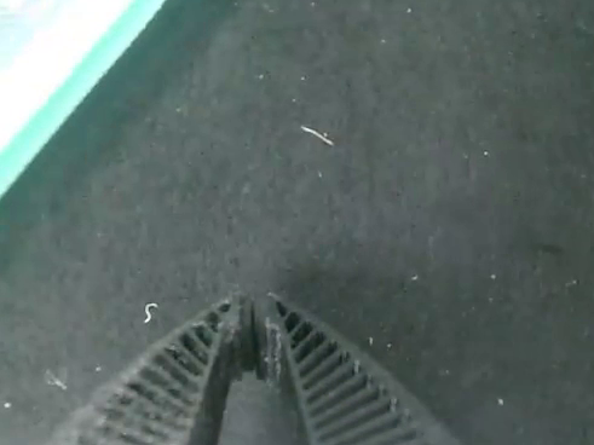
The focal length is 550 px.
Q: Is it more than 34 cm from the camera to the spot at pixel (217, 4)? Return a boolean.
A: false
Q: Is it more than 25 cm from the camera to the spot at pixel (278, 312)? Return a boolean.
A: false
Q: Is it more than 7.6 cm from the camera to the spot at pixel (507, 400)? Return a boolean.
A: true
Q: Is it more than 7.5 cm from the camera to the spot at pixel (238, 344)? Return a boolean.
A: true
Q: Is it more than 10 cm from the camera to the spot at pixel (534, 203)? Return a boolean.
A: true
